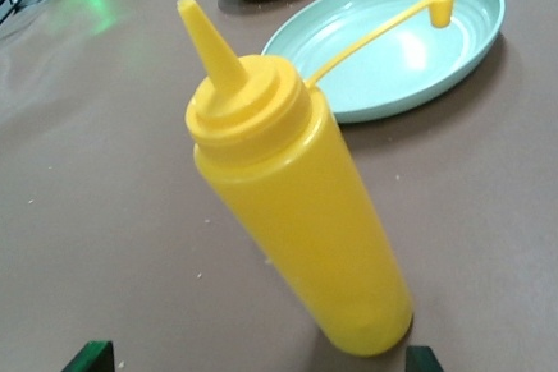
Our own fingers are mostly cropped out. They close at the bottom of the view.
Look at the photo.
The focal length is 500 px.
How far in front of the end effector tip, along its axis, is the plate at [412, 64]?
23.1 centimeters
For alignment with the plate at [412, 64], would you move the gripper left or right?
Right
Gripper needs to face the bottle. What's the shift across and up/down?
Right: 0.4 centimeters; up: 6.8 centimeters
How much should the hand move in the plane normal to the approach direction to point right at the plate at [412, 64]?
Right: 10.1 centimeters; up: 11.9 centimeters
